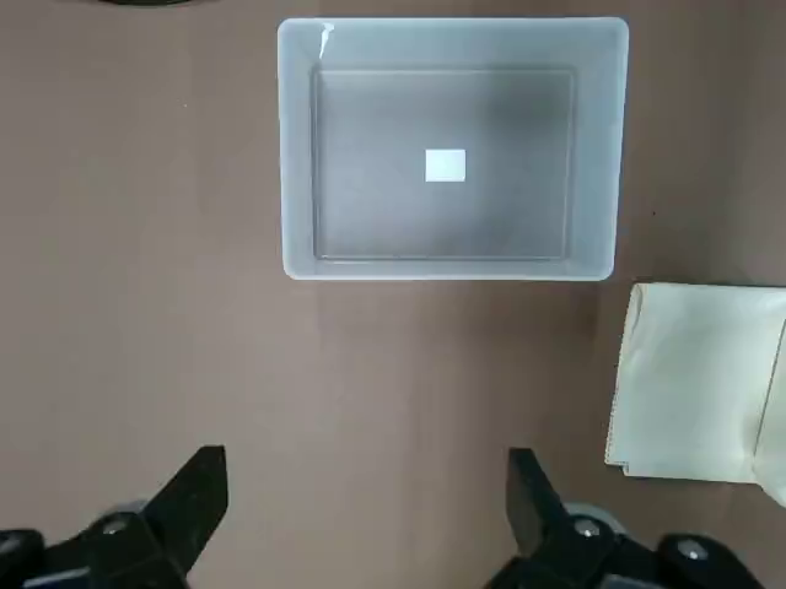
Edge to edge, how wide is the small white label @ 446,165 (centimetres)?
4.5
